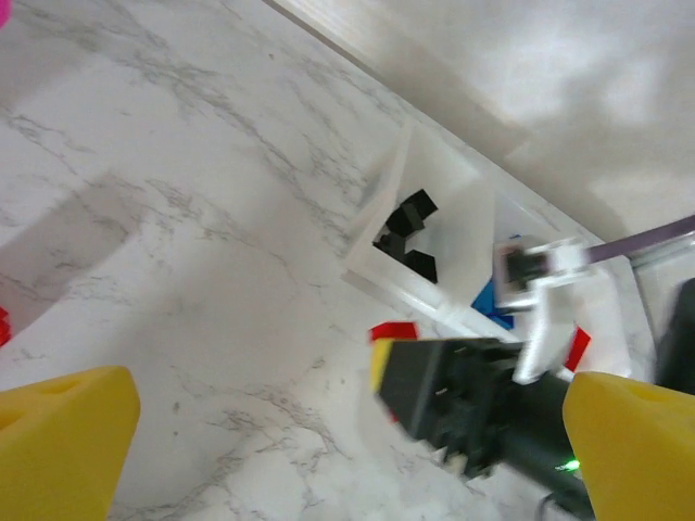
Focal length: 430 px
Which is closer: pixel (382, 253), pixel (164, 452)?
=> pixel (164, 452)
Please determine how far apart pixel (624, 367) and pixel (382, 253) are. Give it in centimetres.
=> 33.2 centimeters
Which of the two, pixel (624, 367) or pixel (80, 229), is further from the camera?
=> pixel (624, 367)
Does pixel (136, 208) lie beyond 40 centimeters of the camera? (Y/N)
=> N
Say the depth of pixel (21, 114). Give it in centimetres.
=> 30.7 centimeters
